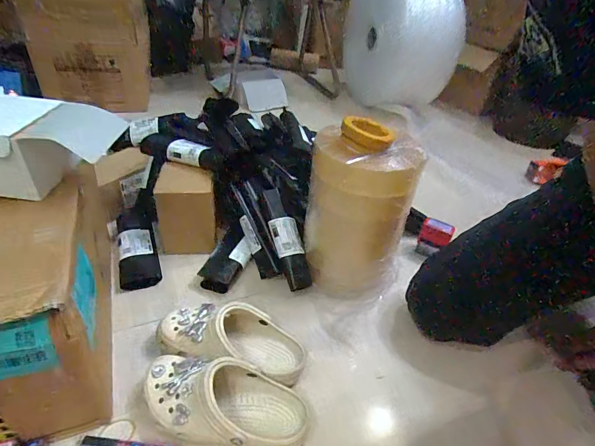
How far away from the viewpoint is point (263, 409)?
19.85 inches

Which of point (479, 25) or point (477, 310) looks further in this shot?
point (479, 25)

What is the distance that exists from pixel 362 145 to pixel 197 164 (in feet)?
1.130

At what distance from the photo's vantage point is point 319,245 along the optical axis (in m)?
0.693

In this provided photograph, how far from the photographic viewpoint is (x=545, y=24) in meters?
1.318

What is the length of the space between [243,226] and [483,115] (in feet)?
3.812

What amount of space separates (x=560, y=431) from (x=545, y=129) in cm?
120.7

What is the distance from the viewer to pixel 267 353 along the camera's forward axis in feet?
1.847

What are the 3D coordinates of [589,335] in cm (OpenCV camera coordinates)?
(45.6, 17.6, 57.7)

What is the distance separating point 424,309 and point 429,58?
117.2cm

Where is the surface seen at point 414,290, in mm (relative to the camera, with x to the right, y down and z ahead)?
(215, 124, 681)

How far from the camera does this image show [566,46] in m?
1.325

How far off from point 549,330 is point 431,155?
93.6 cm

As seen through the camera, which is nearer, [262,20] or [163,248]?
[163,248]

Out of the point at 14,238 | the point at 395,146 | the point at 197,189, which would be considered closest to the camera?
the point at 14,238

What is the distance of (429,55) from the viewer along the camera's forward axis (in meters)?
1.461

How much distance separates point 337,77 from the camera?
188.0 cm

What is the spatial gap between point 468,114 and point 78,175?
1.341 metres

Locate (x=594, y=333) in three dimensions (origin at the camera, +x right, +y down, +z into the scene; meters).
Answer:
(0.463, 0.171, 0.575)

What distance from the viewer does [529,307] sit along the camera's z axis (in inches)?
24.48

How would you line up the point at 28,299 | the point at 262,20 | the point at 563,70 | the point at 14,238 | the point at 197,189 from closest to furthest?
the point at 28,299 → the point at 14,238 → the point at 197,189 → the point at 563,70 → the point at 262,20

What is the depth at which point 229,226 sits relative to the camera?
0.752 metres

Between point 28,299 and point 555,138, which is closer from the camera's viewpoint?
point 28,299
